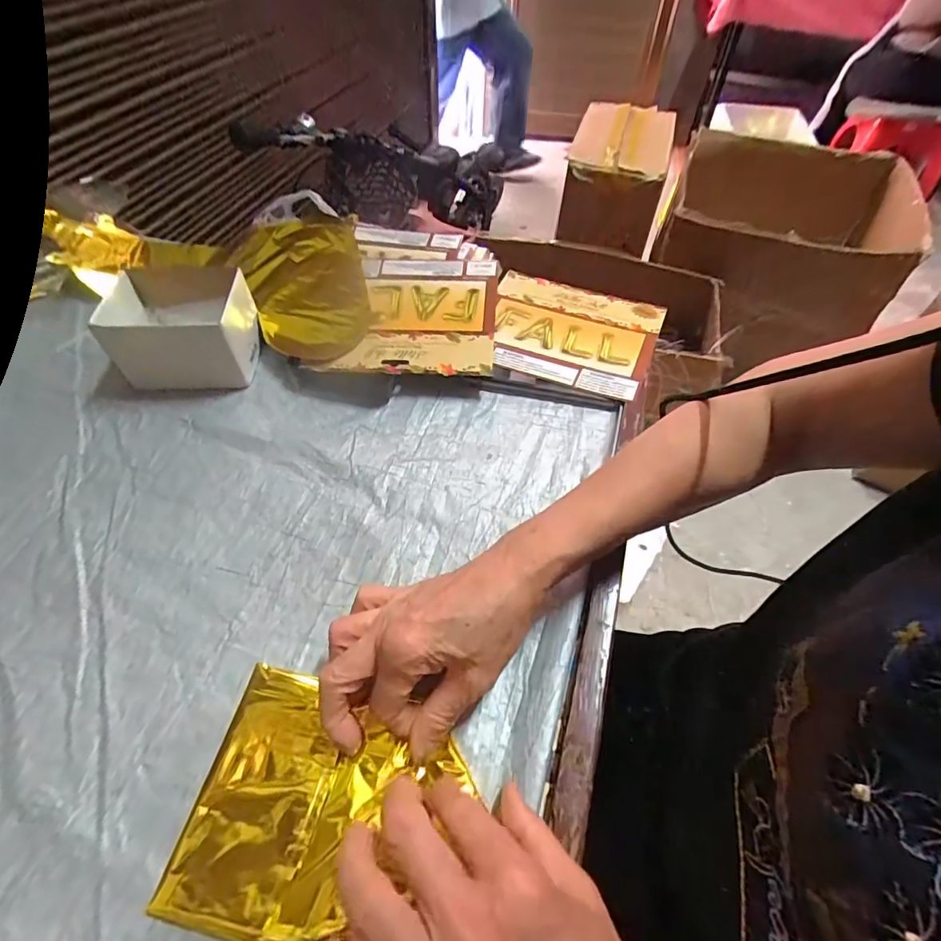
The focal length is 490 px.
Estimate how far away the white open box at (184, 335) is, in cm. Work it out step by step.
Edges: (88, 325), (259, 325)
Actual span ~ 17.4 cm
Apparent span = 259 - 88 = 171 px
Depth = focal length * actual span / apparent span = 490 * 17.4 / 171 = 49.9 cm
